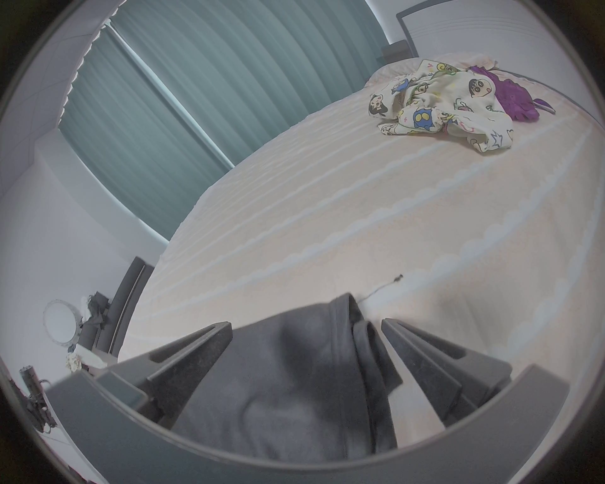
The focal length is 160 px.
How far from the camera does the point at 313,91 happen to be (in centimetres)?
102.0

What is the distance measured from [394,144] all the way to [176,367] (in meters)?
0.353

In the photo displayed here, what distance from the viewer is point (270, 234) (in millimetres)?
256

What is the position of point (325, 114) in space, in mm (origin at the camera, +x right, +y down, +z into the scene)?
(116, -625, 672)

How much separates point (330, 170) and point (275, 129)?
1295mm

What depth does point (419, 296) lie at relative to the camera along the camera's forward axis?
0.331 ft

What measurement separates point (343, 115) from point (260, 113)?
3.249 feet

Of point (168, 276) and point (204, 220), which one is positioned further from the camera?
point (204, 220)

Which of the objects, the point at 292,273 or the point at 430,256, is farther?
the point at 292,273

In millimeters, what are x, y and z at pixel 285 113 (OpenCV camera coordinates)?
(-133, -1070, 1136)

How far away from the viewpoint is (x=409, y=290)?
0.108 meters

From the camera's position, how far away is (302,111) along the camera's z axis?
113.3 cm

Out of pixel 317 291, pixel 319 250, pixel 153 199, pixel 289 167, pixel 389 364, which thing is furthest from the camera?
pixel 153 199

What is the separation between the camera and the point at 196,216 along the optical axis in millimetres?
755

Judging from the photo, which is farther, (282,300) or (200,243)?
(200,243)

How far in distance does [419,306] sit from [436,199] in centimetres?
11.1

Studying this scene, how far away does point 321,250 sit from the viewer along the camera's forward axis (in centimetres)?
18.0

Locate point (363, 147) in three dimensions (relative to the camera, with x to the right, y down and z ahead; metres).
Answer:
(0.118, -0.181, 0.274)

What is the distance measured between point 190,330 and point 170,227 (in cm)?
227.5

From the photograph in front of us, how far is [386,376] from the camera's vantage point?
75mm

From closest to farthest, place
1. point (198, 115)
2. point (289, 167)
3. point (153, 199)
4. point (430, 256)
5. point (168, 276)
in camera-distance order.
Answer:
1. point (430, 256)
2. point (289, 167)
3. point (168, 276)
4. point (198, 115)
5. point (153, 199)

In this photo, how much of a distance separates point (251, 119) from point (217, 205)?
3.395ft

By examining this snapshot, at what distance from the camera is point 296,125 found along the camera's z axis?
87.9 cm
